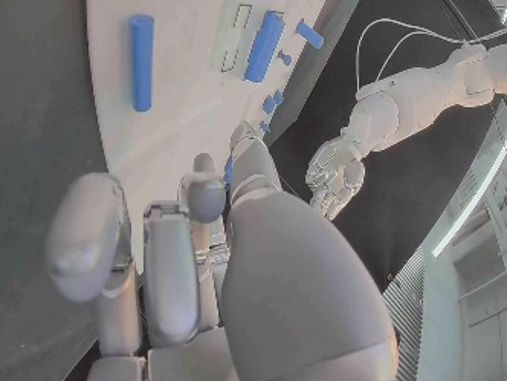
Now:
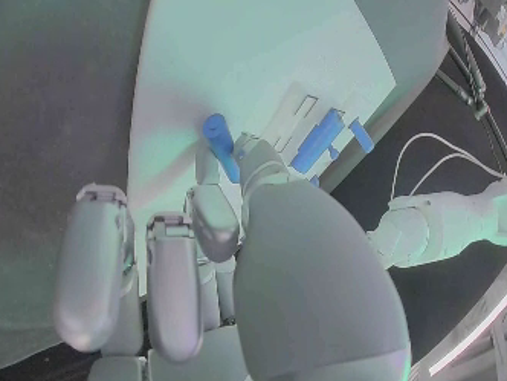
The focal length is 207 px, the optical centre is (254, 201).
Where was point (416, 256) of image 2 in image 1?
[390, 135]
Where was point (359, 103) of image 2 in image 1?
[300, 4]
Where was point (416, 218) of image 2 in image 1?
[384, 100]
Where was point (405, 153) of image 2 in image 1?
[362, 43]
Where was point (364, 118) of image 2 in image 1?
[311, 20]
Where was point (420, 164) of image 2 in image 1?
[380, 52]
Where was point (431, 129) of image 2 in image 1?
[384, 15]
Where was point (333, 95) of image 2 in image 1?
out of view
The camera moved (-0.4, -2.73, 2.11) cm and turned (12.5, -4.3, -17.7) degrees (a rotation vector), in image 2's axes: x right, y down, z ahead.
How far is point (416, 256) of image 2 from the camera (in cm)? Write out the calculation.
Same point in image 1: (390, 135)
Lens distortion: too large to triangulate
Estimated depth ≈ 30.4 cm
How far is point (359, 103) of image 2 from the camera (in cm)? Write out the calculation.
Same point in image 1: (300, 4)
Lens distortion: too large to triangulate
Estimated depth ≈ 25.0 cm
